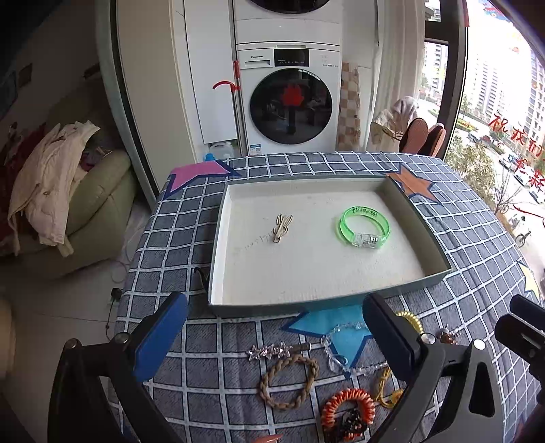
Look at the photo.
The distance from the camera to the star clip located at (x=271, y=351) is 7.1 inches.
Between the beige hair clip located at (x=282, y=227) and the washing machine located at (x=290, y=106), the nearer to the camera turns out to be the beige hair clip.
Along the camera's viewing axis, point (x=214, y=248) is 9.4 inches out.
Seen from the camera, point (x=189, y=126) lies further off than point (x=141, y=254) by about 22.6 inches.
Depth comparison of point (x=210, y=242) and point (x=325, y=372): the farther is point (x=210, y=242).
The shallow green-walled tray located at (x=218, y=235) sits 10.2 inches from the camera.
